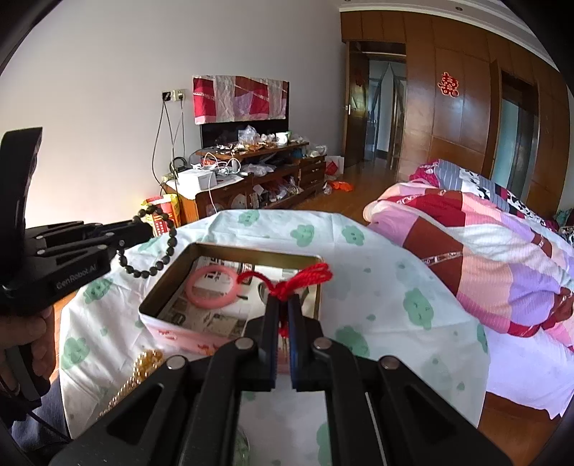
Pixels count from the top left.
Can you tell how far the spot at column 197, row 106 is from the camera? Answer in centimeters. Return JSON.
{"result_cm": 114.8}

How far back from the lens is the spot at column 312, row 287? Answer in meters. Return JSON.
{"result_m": 0.293}

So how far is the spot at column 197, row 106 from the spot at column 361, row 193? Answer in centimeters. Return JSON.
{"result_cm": 186.3}

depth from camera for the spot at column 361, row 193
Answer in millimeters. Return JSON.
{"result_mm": 2289}

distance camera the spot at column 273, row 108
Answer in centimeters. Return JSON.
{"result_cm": 160.7}

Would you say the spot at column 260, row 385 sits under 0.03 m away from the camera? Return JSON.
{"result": false}

